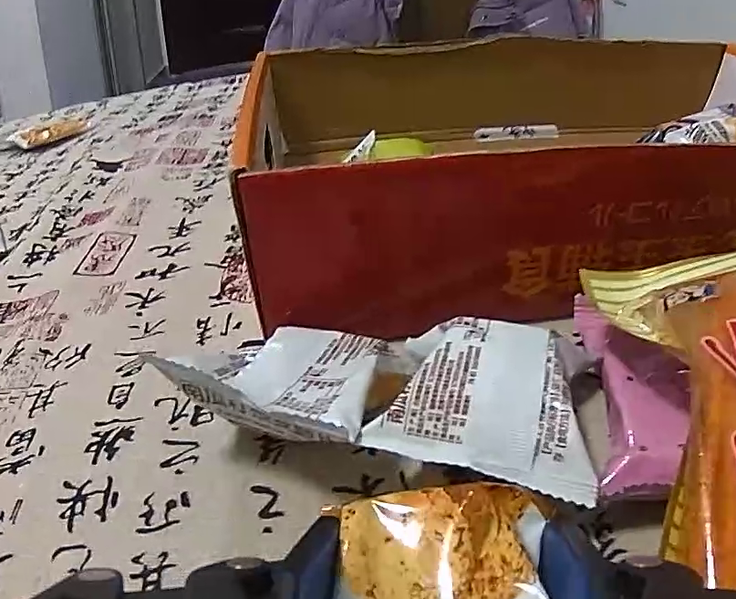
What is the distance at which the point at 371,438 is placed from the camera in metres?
0.166

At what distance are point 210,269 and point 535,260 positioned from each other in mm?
149

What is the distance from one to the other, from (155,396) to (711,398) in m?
0.176

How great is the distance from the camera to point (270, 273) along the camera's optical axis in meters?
0.224

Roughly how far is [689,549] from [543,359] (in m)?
0.075

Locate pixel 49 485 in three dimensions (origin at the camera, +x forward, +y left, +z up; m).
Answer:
(0.193, 0.102, -0.055)

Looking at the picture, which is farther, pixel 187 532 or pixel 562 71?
pixel 562 71

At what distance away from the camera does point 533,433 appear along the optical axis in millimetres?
162

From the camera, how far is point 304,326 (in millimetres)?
236

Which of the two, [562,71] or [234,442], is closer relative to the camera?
[234,442]

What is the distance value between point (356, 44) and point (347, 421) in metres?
1.091

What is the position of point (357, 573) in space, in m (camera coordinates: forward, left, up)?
(0.132, 0.003, -0.056)

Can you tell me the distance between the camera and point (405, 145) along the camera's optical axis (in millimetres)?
354

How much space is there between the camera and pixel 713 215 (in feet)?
0.752

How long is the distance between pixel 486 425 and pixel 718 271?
8.0 cm

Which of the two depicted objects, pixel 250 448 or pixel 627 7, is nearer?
pixel 250 448

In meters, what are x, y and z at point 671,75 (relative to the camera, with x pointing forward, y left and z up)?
(0.422, -0.204, 0.160)

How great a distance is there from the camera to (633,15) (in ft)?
5.636

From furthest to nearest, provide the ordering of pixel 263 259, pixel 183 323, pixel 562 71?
pixel 562 71 > pixel 183 323 > pixel 263 259

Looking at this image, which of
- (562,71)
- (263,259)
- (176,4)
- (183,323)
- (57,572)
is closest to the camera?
(57,572)

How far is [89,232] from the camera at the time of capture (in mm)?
359

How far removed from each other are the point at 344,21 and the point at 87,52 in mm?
2309

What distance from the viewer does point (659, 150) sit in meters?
0.213
